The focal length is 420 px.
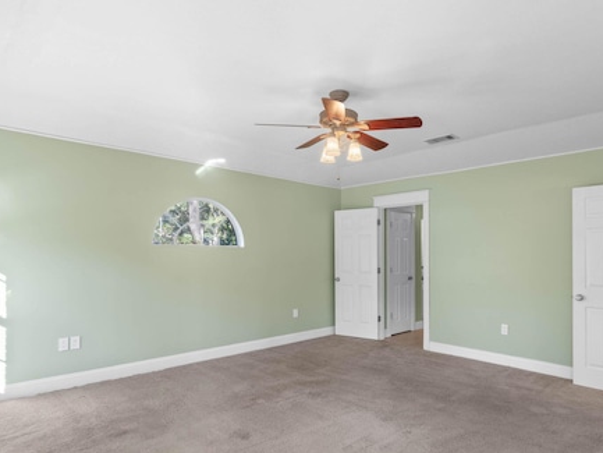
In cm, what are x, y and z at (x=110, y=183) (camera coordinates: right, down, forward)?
(-195, -43, 449)

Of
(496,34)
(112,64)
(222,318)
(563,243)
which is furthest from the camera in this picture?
(222,318)

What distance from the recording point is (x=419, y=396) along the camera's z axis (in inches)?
143

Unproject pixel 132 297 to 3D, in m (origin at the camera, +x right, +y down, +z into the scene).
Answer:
(-1.78, 0.76, 4.54)

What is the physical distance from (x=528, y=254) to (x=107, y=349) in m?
4.63

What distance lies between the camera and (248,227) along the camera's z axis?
18.2 ft

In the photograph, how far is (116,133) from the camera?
4219 mm

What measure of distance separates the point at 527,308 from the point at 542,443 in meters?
2.16

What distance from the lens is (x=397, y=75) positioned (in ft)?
9.49

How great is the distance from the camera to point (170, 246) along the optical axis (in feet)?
16.0

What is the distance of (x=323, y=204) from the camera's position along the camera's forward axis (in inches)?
256

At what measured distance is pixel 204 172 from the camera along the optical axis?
519cm

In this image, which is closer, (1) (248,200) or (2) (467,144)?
(2) (467,144)

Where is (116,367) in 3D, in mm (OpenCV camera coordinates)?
(-1896, 1457, 4371)

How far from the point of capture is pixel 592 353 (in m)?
3.82

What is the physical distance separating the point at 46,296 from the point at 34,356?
548mm

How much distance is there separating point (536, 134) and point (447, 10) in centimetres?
251

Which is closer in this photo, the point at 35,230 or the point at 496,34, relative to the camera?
the point at 496,34

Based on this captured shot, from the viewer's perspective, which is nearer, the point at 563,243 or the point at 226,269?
the point at 563,243

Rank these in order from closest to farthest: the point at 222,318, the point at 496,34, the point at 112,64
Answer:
the point at 496,34
the point at 112,64
the point at 222,318

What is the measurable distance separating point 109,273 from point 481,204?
4.26 m

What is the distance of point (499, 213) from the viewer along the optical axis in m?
4.82

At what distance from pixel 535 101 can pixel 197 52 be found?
257 cm
